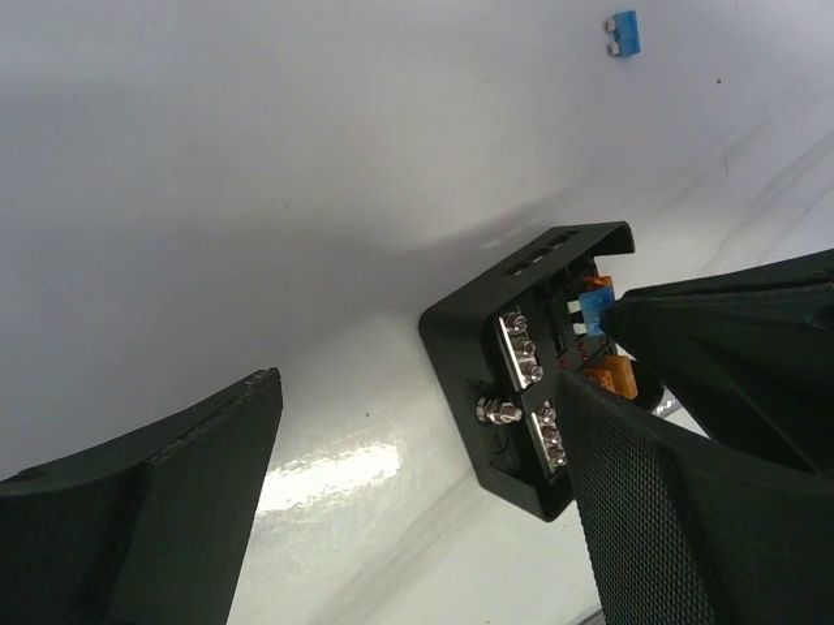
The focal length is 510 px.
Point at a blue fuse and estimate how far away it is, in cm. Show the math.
Location: (597, 300)
Edges: (596, 289), (596, 335)
Size in pixels = 335 - 289 = 46 px
Physical size ≈ 1.7 cm
Distance from the camera = focal length · physical size / size in pixels = 510 · 1.7 / 46 = 18.8 cm
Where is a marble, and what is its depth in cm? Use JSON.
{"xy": [248, 185], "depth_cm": 14.4}
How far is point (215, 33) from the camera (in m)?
0.136
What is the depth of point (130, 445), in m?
0.089
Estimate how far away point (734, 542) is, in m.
0.064
